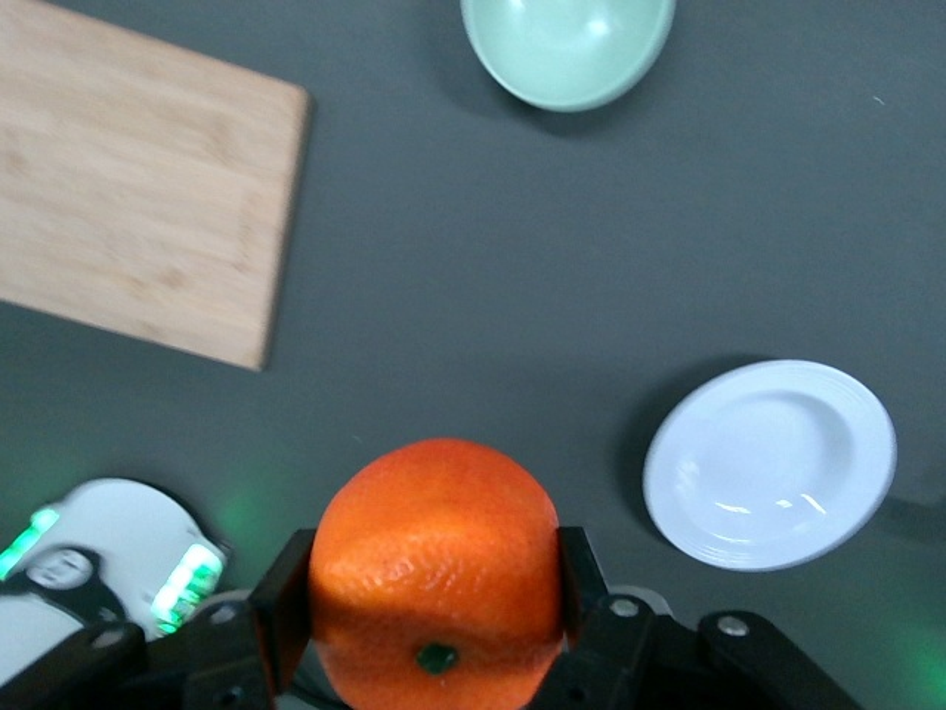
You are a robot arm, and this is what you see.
If a printed copy of the photo were rotated by 180 degrees once, where would the cutting board at pixel column 150, row 151 be, right or left?
Options: left | right
right
If a curtain were drawn across the photo starting from the left edge, would the cutting board at pixel column 150, row 151 be hidden before the centre is?
Options: yes | no
yes
From the middle of the image, which direction, right or left, should a sideways sweep go so that it reaches the border having never met the plate at pixel column 770, row 465?
Options: right | left
left
